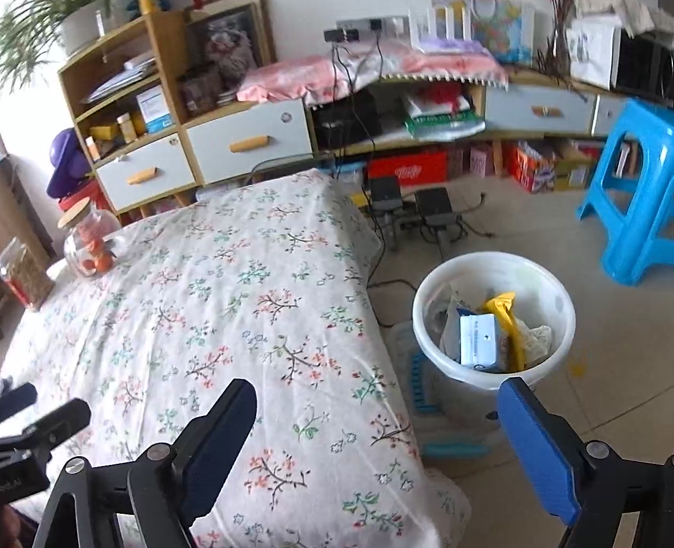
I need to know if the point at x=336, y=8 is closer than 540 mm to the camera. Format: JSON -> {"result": false}
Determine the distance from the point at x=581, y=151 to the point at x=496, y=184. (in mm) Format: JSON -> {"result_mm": 430}
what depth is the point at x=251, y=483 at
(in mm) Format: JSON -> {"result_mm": 238}
